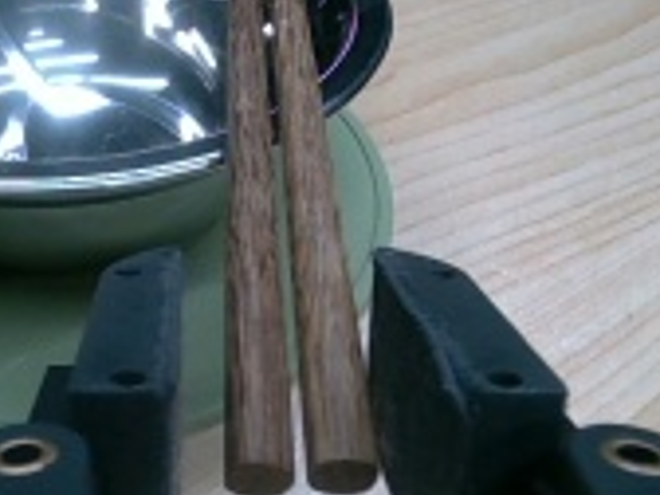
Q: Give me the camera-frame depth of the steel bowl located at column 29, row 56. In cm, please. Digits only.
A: 20.6
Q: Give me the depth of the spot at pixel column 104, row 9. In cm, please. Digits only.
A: 21.5
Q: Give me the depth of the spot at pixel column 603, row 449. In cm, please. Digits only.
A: 7.4
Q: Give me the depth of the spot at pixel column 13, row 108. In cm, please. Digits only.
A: 19.9
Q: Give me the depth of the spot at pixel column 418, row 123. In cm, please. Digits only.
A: 24.3
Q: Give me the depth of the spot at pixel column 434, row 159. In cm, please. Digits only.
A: 23.2
